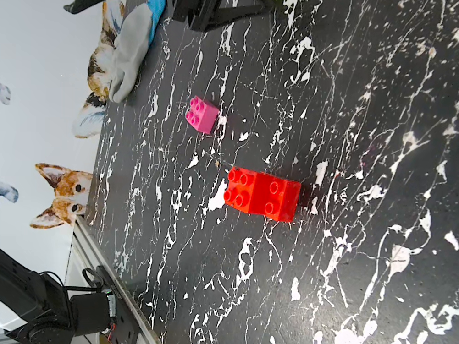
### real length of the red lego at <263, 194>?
about 5.9 cm

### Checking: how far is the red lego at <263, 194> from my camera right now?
about 25.1 cm

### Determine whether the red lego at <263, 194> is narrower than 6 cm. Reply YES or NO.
YES

